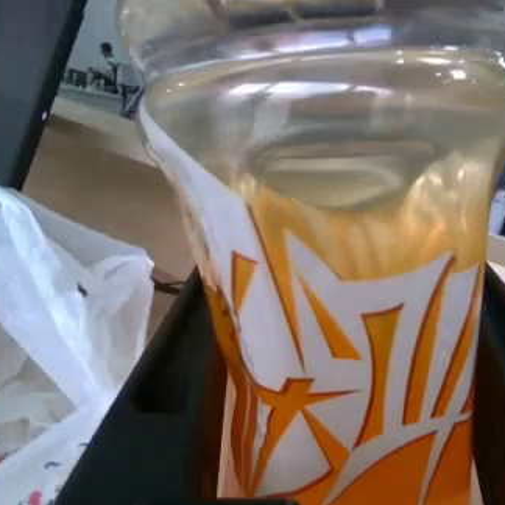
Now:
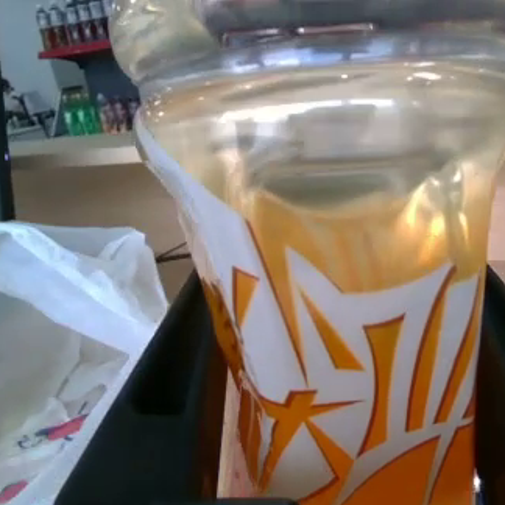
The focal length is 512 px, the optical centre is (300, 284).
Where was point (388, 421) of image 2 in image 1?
moved
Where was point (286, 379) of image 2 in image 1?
moved
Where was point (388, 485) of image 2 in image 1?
moved
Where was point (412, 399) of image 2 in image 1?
moved
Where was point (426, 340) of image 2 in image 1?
moved
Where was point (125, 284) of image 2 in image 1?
[105, 316]
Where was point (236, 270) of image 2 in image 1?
moved
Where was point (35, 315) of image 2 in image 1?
out of view
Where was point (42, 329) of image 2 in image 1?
out of view
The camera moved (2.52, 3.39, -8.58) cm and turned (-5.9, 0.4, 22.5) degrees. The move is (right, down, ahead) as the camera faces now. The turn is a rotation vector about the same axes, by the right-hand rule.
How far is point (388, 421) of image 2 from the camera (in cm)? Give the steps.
Same point in image 1: it moved, so can't triangulate
Depth ≈ 8.5 cm
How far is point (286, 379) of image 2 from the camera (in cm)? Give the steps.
Same point in image 1: it moved, so can't triangulate
Depth ≈ 8.3 cm
